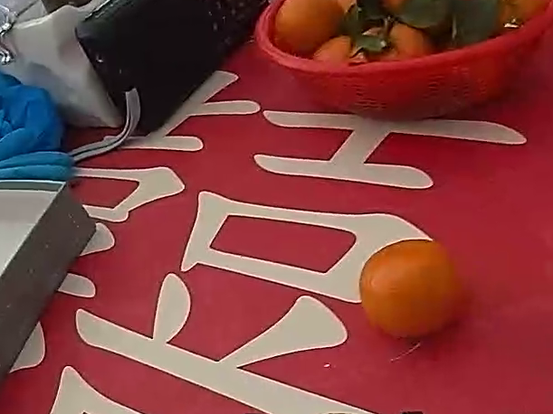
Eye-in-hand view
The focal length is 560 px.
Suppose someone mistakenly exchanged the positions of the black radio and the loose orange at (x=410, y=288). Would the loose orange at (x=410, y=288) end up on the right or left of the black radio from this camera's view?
Left.

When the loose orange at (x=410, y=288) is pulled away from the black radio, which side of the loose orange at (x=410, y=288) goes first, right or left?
Right.

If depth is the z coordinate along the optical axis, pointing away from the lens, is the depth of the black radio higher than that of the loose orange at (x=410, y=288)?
Yes.

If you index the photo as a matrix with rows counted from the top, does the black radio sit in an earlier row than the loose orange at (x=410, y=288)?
Yes.

